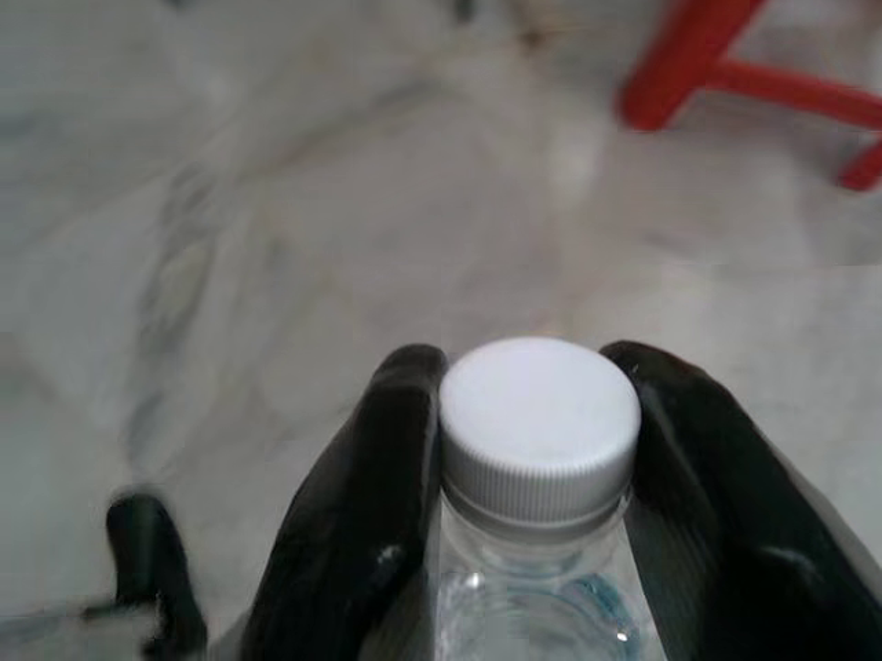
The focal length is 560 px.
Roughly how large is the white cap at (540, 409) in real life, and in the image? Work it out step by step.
Real span ≈ 3.0 cm
Edge pixels: (540, 338), (540, 539)
Span in the image = 539 - 338 = 201 px
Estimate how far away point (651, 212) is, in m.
0.82
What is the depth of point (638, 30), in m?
0.86
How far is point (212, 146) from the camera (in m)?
0.81
